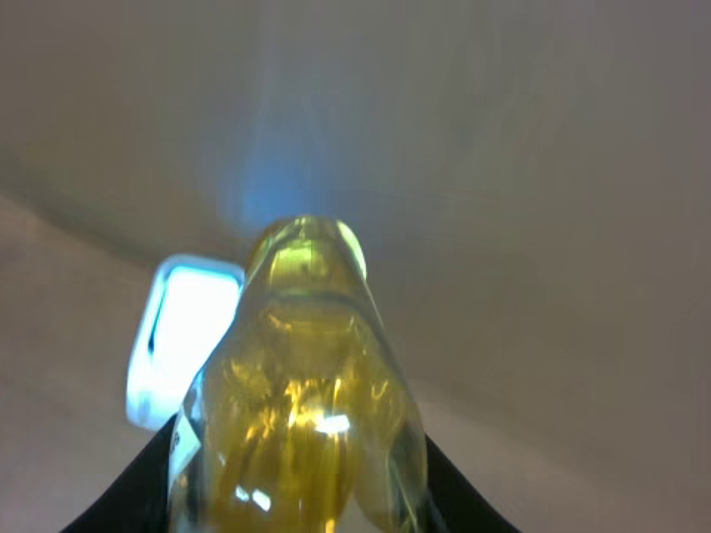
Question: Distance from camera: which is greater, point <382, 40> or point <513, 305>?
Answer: point <513, 305>

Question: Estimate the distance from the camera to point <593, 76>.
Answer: about 263 mm

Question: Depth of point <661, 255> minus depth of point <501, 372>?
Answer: about -143 mm

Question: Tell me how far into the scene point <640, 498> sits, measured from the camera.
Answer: about 482 mm

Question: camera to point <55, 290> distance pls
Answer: about 461 mm

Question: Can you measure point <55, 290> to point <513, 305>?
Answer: about 436 mm

